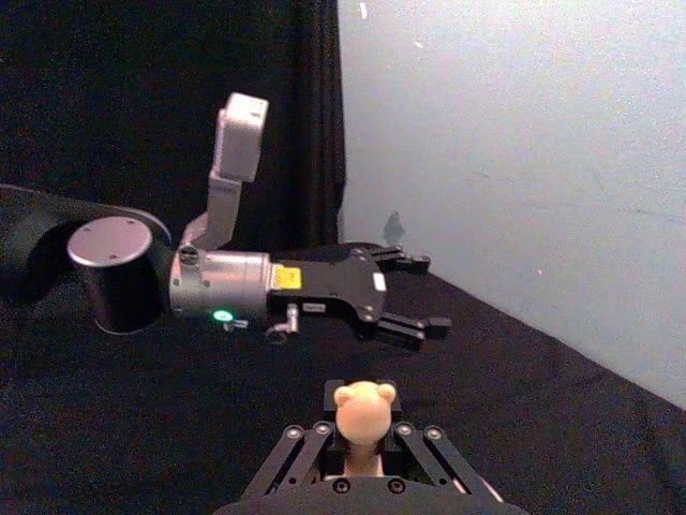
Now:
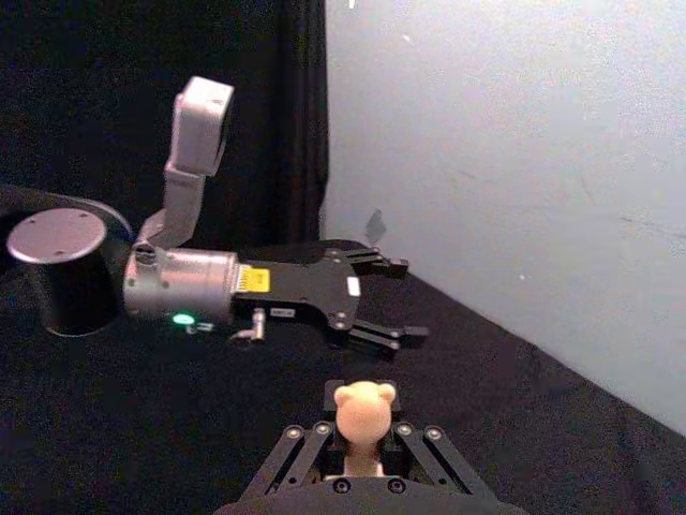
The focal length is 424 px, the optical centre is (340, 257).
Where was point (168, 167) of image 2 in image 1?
[212, 175]
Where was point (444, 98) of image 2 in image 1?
[457, 101]
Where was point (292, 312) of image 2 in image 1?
[322, 307]
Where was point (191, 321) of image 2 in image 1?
[229, 317]
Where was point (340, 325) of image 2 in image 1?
[368, 318]
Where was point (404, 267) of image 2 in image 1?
[426, 263]
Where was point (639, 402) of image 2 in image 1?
[659, 390]
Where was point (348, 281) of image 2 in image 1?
[374, 277]
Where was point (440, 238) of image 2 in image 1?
[457, 237]
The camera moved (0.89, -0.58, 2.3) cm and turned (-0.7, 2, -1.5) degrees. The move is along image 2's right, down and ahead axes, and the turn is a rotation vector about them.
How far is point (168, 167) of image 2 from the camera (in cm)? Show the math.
Match in image 1: (212, 175)
Lens distortion: small
Corrected for the turn = (212, 175) rotated by (0.7, -2, 1.5) degrees = (198, 165)
Disparity in x = 198 − 168 = 30 px
Pixels from centre = 198 − 340 = -142 px
Depth = (focal length × move right − pixels from centre × move ahead) ÷ disparity = (424 × 0.89 − (-142) × 2.3) ÷ 30 = (377.36 − (-326.6)) ÷ 30 = 703.96 ÷ 30 = 23.5 cm
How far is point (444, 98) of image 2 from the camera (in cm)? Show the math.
Match in image 1: (457, 101)
Lens distortion: small
Corrected for the turn = (457, 101) rotated by (0.7, -2, 1.5) degrees = (446, 99)
Disparity in x = 446 − 444 = 2 px, too small to triangulate
Estimated depth ≈ 61.0 cm
